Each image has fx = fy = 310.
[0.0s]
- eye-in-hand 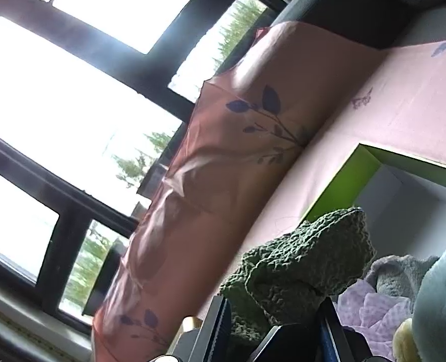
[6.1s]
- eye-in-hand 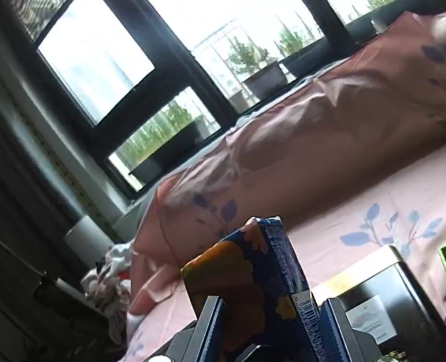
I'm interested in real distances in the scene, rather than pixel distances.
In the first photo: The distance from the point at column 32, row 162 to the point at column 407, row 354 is 152 cm.
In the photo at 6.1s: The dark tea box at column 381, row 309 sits 17 cm from the camera.
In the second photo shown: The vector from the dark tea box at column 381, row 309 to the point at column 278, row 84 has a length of 127 cm.
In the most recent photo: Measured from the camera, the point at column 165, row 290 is 71 cm away.
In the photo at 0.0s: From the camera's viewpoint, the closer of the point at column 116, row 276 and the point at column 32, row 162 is the point at column 116, row 276.
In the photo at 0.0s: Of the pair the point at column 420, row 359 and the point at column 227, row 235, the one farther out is the point at column 227, row 235.
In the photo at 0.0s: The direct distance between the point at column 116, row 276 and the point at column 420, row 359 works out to 83 cm.
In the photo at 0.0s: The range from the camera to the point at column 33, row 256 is 136 cm.
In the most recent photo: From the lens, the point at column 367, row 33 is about 107 cm away.
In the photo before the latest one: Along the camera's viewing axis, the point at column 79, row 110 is 130 cm out.
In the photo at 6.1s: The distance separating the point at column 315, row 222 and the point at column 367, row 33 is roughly 97 cm.
